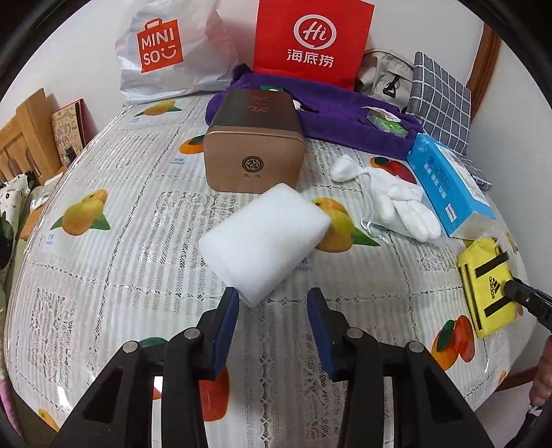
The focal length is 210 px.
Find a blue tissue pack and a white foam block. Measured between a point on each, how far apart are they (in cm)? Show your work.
Blue tissue pack: at (441, 162), depth ~ 20.1 cm
White foam block: at (255, 247), depth ~ 12.9 cm
Difference across the image ~ 25.9 cm
Depth difference = 20.1 - 12.9 = 7.2 cm
Distance = sqrt(difference across the image**2 + depth difference**2) = sqrt(25.9**2 + 7.2**2) = 26.9 cm
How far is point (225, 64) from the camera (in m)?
0.29
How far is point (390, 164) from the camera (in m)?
0.26
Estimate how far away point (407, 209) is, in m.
0.17
